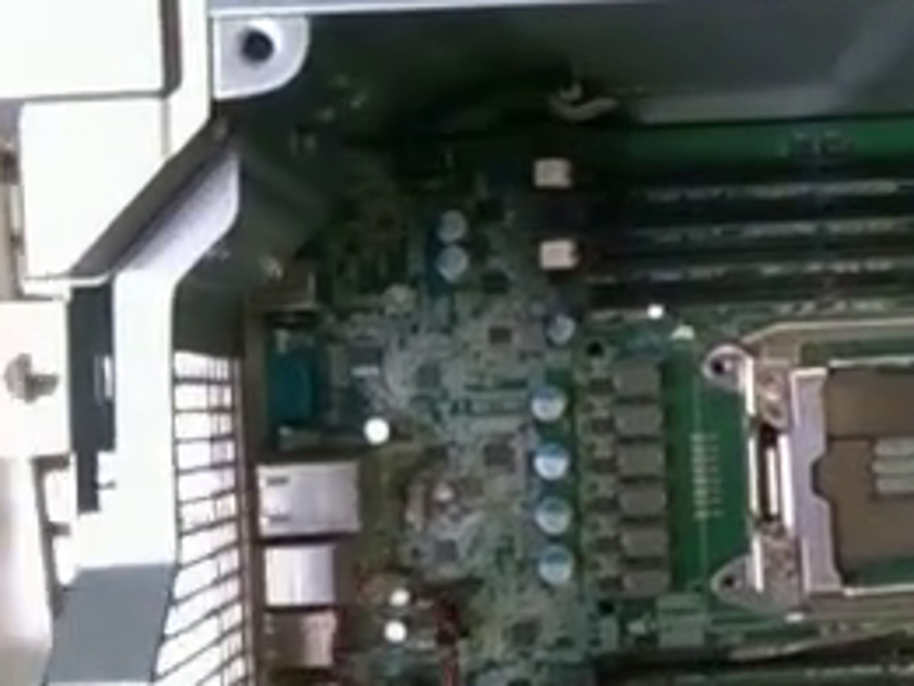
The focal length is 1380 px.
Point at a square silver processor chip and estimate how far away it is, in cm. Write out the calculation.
Location: (912, 474)
Edge pixels: (896, 321), (910, 615)
Size in the image = sqrt((910 - 896)^2 + (615 - 321)^2) = 294 px
Physical size ≈ 7.6 cm
Distance = focal length * physical size / size in the image = 1380 * 7.6 / 294 = 35.7 cm
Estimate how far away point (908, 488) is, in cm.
35.7
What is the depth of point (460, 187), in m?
0.361
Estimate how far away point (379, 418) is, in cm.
35.8
